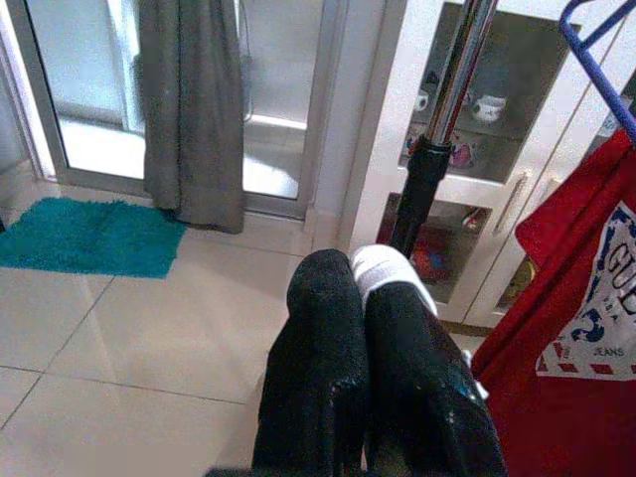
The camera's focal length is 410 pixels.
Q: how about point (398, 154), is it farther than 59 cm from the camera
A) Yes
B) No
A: A
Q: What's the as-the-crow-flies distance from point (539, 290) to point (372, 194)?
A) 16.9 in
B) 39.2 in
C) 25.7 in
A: A
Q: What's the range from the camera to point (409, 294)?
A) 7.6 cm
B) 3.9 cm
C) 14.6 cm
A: A
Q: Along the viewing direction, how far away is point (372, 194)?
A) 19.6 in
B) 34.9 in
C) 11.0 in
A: B
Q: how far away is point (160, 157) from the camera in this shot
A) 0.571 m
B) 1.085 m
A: B
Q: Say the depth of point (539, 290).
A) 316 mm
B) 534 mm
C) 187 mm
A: B
